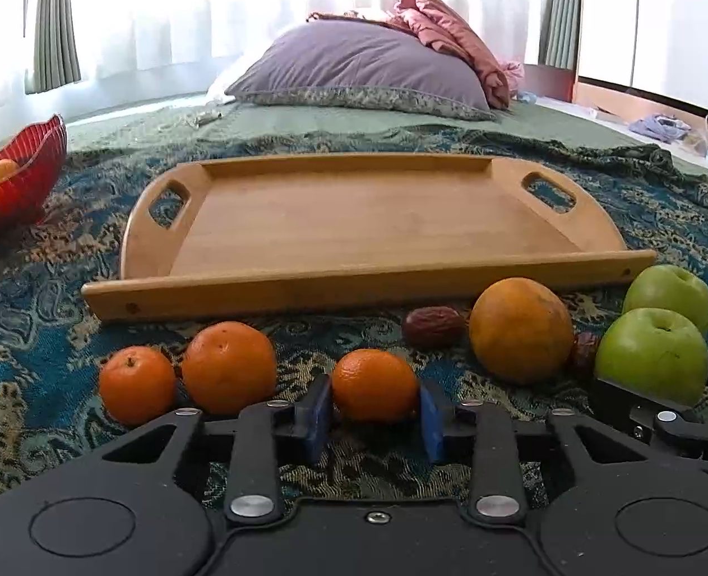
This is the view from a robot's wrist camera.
### Locate the purple pillow and estimate the distance from the camera (centimeters).
(362,70), 91.4 cm

### is there an empty wooden tray here
Yes

### Estimate the true distance between the small mandarin at (374,385) and the point at (93,36). In centimeters, please. Just the number.
189.0

### Give a pixel on a brown date, and its distance along the optical axis in centimeters.
(432,326), 19.6 cm

### How far is the point at (633,423) located from the point at (58,253) in centimeters? Just the number.
39.3

